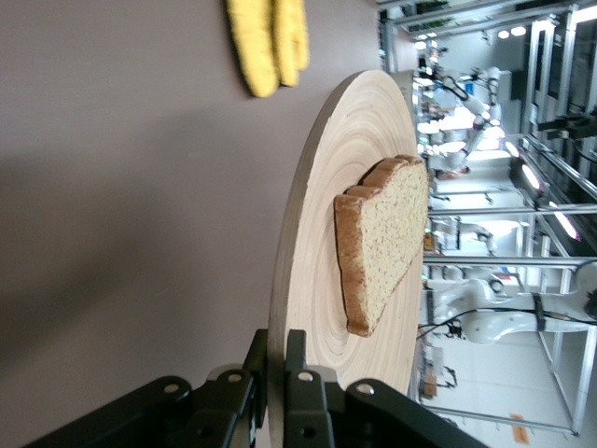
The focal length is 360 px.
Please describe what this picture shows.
The picture, which appears turned on its side, shows a black gripper at the edge of a round wooden board bearing a slice of bread, with a yellow object resembling a glove nearby and white robotic arms among metal frames in the background.
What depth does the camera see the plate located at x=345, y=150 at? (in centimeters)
22.6 cm
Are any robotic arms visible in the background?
Yes, there are.
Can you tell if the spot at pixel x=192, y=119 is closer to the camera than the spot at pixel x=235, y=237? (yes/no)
yes
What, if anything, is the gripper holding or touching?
The edge of the round wooden board.
